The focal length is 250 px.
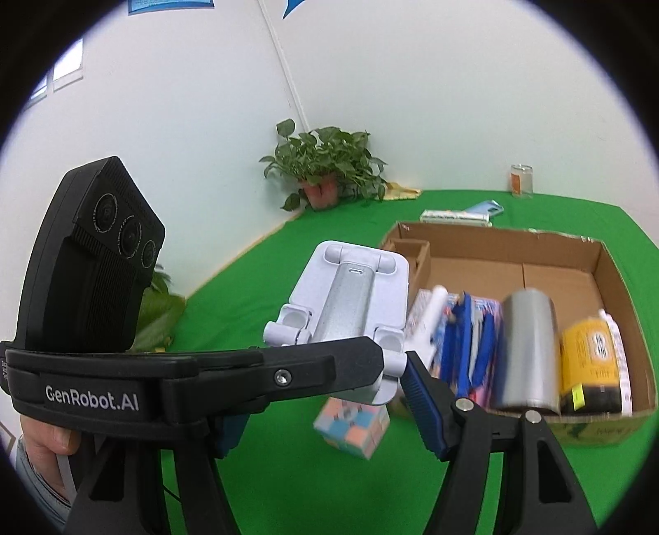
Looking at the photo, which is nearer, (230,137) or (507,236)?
(507,236)

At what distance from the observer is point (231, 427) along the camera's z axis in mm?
69

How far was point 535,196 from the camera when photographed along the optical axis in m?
0.700

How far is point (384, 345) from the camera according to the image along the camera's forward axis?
11.4 centimetres

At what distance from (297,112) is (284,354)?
124.1 centimetres

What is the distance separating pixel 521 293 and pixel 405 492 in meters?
0.268

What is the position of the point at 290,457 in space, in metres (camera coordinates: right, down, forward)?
(-0.051, 0.214, 0.263)

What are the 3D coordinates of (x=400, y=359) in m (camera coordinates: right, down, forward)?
(0.030, 0.032, 0.106)

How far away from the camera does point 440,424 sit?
6.9 cm

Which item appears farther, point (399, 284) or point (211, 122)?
point (211, 122)

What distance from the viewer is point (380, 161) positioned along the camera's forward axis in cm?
95.5

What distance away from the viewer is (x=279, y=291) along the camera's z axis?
60.7cm

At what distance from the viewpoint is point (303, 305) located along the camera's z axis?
0.133 m

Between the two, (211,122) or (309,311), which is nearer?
(309,311)

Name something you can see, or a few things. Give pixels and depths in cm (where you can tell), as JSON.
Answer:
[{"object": "silver cylinder", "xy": [531, 350], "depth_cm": 18.8}, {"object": "stand", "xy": [350, 296], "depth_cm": 13.1}, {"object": "potted plant", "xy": [325, 169], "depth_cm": 90.8}, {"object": "pastel cube", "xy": [354, 428], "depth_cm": 22.5}, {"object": "glass jar", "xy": [521, 179]}, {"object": "yellow can", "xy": [589, 366]}]

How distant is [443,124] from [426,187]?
0.288 meters

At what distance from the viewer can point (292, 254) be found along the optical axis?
2.538ft

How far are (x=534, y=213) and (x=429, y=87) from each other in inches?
23.25
